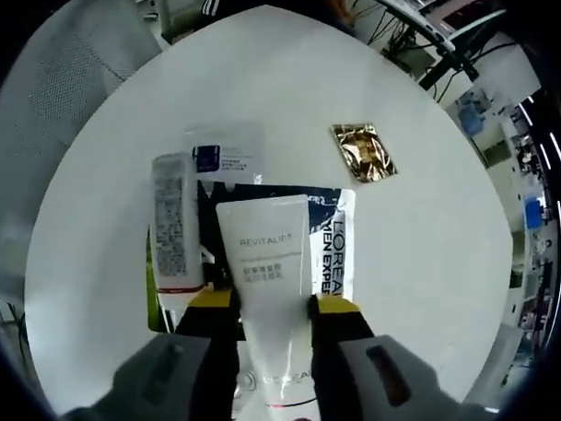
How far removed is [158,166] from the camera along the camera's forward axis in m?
0.10

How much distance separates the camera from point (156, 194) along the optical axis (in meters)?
0.10

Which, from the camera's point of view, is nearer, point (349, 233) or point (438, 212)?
point (349, 233)

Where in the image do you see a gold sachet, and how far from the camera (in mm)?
(363, 153), 172 mm

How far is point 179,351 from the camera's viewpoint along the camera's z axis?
47mm

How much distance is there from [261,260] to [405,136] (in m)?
0.23

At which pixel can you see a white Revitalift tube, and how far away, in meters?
[262, 254], 0.102 meters

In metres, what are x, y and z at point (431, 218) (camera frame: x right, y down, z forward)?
(0.181, 0.011, 0.181)

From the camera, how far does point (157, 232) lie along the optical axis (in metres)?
0.09

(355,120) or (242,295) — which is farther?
(355,120)

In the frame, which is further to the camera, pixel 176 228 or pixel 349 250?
pixel 349 250

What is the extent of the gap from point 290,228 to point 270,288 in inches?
1.48

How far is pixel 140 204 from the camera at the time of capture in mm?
122

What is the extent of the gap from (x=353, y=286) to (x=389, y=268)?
0.141 ft

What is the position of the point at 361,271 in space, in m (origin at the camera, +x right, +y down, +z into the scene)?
(0.068, 0.051, 0.147)

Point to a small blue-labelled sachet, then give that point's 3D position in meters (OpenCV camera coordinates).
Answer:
(221, 158), at (-0.045, -0.040, 0.140)

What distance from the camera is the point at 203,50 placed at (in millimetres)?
169

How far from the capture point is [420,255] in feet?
0.54

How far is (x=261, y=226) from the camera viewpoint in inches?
4.05

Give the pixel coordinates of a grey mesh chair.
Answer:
[57, 107]
